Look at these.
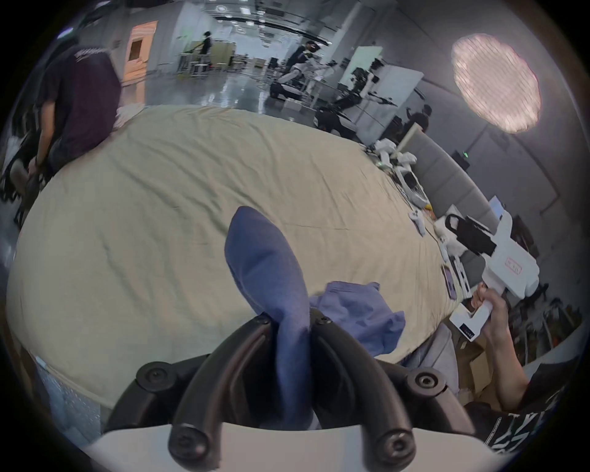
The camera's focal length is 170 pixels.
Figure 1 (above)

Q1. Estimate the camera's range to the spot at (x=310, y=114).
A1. Close to 2.93 meters.

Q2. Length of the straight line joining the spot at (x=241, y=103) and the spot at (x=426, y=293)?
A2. 3.35 meters

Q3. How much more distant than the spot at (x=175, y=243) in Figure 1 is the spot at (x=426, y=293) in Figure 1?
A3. Depth difference is 0.18 meters.

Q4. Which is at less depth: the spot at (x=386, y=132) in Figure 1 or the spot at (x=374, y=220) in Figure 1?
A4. I'd say the spot at (x=374, y=220) in Figure 1.

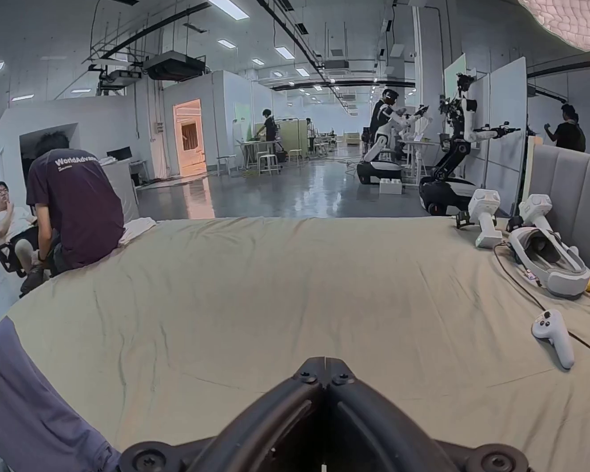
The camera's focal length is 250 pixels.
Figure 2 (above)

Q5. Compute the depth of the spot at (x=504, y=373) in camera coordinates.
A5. Its depth is about 0.26 meters.

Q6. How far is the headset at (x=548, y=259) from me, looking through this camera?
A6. The depth is 0.48 meters.

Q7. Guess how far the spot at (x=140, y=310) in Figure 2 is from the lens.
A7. Approximately 0.51 meters.

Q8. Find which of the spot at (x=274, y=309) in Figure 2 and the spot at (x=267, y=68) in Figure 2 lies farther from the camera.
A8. The spot at (x=267, y=68) in Figure 2 is the farther one.

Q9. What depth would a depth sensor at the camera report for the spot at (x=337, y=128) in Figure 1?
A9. 2.28 meters, roughly.

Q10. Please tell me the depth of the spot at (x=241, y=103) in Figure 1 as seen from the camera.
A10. I'd estimate 2.29 meters.

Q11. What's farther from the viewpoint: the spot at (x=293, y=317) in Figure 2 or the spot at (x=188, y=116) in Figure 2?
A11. That's the spot at (x=188, y=116) in Figure 2.

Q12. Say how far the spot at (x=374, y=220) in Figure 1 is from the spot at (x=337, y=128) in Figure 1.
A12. The distance is about 2.37 meters.

